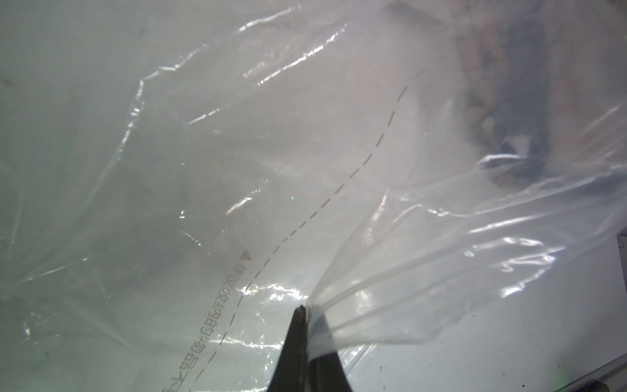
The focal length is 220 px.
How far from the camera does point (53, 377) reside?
0.412ft

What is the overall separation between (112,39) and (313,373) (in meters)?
0.217

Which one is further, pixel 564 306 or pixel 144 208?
pixel 564 306

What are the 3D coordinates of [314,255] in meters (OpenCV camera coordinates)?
(0.003, 0.049, 0.186)

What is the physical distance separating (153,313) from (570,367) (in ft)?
1.715

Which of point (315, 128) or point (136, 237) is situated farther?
point (315, 128)

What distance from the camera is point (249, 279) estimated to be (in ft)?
0.547

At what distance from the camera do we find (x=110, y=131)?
0.470 ft

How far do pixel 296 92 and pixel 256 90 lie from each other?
0.112 feet

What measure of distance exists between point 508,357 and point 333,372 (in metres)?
0.341

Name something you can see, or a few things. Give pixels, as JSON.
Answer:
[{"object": "vacuum bag", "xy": [424, 265]}]

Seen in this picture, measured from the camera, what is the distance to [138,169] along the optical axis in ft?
0.482

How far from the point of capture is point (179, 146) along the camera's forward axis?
15.6 cm

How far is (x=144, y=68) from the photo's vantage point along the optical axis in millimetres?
152

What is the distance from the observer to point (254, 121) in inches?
6.88

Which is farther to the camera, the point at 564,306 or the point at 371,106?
the point at 564,306

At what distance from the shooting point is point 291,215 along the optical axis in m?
0.181

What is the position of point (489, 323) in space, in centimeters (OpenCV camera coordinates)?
(21.2, 14.4, 26.0)
